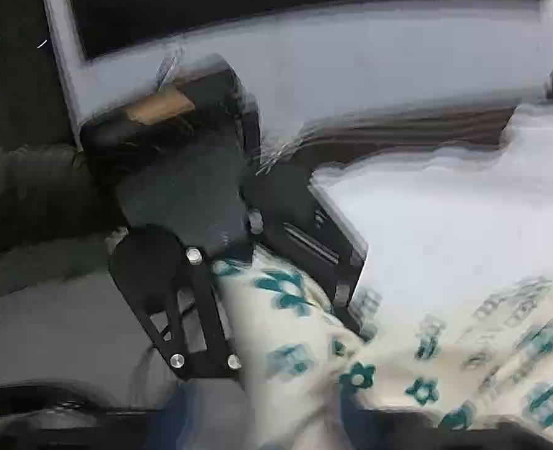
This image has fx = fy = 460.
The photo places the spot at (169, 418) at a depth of 9.1 cm.
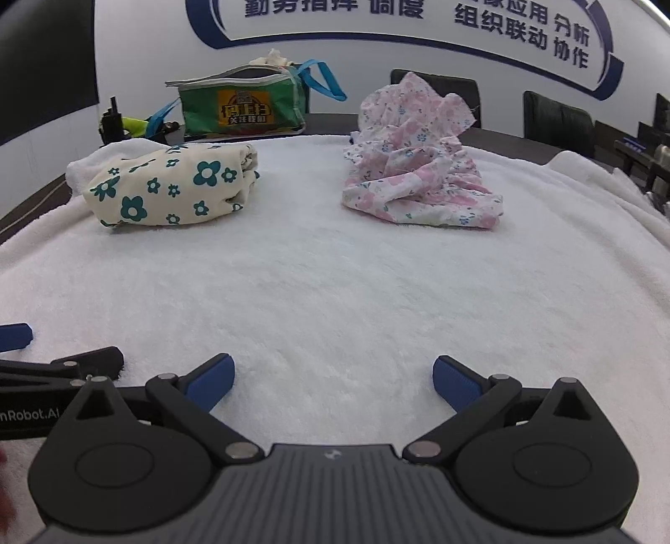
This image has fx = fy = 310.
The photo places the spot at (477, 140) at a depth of 63.5 cm.
